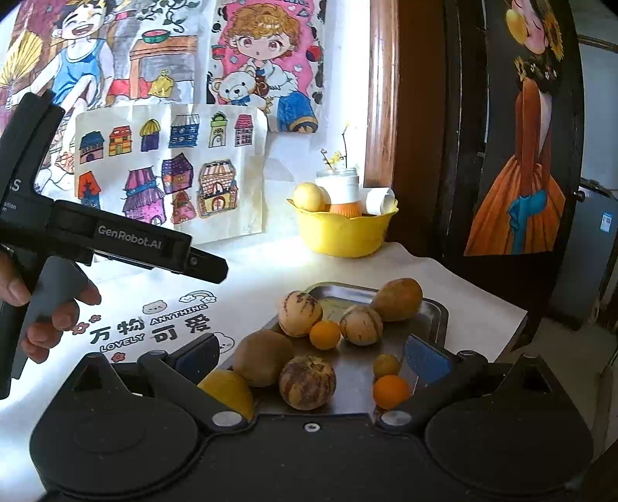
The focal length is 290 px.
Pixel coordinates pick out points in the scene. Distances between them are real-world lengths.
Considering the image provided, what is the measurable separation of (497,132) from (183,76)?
0.820 meters

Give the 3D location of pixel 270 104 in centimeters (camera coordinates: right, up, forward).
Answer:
(-8.3, 32.1, 50.3)

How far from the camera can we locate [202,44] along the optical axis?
1.219 ft

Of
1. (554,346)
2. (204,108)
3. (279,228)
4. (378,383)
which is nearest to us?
(378,383)

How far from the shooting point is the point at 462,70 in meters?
0.560

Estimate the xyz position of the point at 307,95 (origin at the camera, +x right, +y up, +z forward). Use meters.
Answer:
(-0.010, 0.364, 0.540)

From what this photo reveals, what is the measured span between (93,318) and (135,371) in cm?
37.9

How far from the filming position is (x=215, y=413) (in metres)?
0.057

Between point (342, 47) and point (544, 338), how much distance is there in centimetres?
169.0

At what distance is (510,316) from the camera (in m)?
0.375

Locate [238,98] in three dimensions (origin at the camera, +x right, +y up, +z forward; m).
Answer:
(-0.137, 0.315, 0.462)

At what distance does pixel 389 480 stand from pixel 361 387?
24.5cm

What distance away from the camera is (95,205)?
37.5cm

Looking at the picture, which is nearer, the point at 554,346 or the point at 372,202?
the point at 372,202

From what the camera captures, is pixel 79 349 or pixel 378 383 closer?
pixel 378 383

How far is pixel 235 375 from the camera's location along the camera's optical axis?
0.721ft

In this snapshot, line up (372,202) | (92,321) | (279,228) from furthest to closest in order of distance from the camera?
(279,228), (372,202), (92,321)

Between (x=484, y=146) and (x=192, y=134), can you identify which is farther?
(x=484, y=146)

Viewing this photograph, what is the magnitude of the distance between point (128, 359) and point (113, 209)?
0.267m

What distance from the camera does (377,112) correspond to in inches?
21.51

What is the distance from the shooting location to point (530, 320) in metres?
1.108

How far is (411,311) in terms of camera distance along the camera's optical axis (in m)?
0.342

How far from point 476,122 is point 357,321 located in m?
0.690
